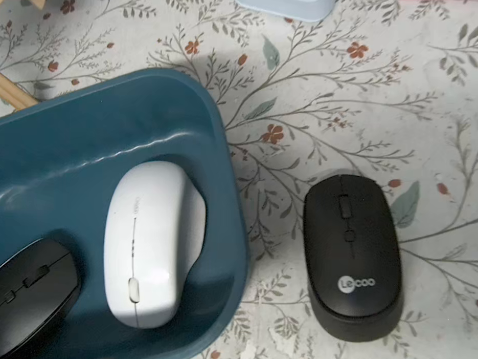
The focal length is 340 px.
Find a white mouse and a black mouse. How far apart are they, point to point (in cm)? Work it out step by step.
White mouse: pixel (158, 211), depth ≈ 23.4 cm
Black mouse: pixel (349, 226), depth ≈ 21.6 cm
Offset in the image plane ≈ 12.6 cm
Depth offset = 23.4 - 21.6 = 1.8 cm
Distance = √(offset in the image plane² + depth offset²) = √(12.6² + 1.8²) = 12.7 cm
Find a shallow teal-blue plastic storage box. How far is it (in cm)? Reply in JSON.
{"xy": [15, 182], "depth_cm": 29.0}
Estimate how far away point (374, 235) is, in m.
0.211
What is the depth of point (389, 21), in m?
0.274
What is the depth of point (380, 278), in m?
0.202
